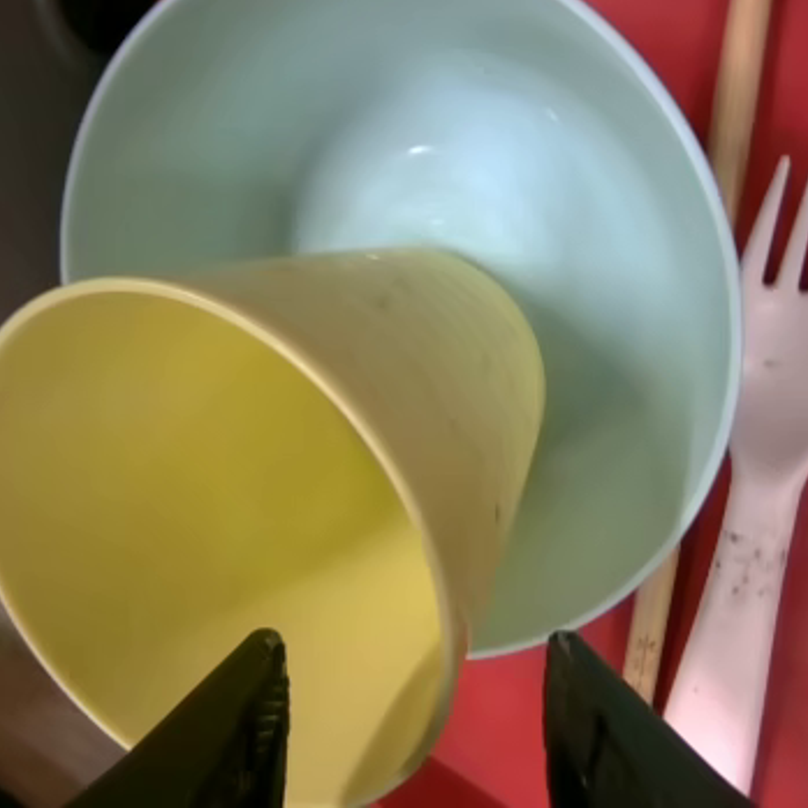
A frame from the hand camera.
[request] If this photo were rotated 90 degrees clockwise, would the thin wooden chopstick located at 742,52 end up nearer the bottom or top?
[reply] Bottom
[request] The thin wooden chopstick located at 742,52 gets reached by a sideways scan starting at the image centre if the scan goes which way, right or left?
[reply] Right
